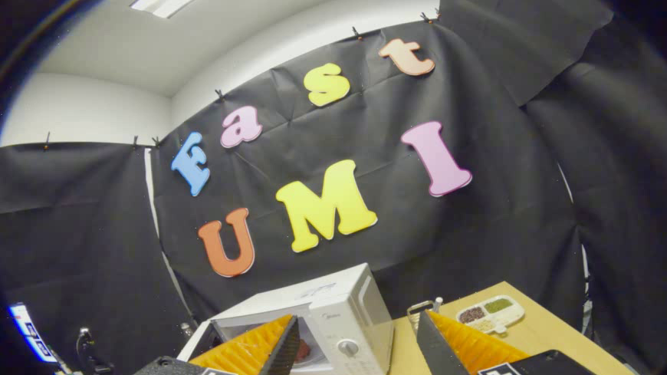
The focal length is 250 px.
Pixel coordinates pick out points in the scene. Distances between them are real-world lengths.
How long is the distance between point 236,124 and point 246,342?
1.238 m

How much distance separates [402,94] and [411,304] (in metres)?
0.907

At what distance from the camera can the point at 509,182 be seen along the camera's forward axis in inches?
27.29

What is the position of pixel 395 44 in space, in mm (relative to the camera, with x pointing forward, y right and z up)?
(961, 278, 790)

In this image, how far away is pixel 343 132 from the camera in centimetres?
98.1

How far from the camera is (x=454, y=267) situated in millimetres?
722

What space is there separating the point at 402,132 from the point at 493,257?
1.998ft

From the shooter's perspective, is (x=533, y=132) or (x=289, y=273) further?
(x=289, y=273)

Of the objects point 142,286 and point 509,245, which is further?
point 142,286

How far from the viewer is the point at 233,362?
0.244 feet

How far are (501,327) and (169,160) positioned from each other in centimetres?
163.0

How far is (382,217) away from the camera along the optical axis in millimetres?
852

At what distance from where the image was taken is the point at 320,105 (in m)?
1.035

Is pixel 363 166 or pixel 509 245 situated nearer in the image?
pixel 509 245

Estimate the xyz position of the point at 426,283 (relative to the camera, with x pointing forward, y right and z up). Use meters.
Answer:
(0.744, 0.321, -0.368)

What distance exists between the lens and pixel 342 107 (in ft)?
3.272

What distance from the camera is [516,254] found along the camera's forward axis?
0.642 metres

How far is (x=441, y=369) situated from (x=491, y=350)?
0.087ft

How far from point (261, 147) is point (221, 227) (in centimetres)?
44.2

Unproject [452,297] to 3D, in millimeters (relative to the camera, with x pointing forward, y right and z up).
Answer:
(698, 413, -422)

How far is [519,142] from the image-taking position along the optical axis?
2.239 feet
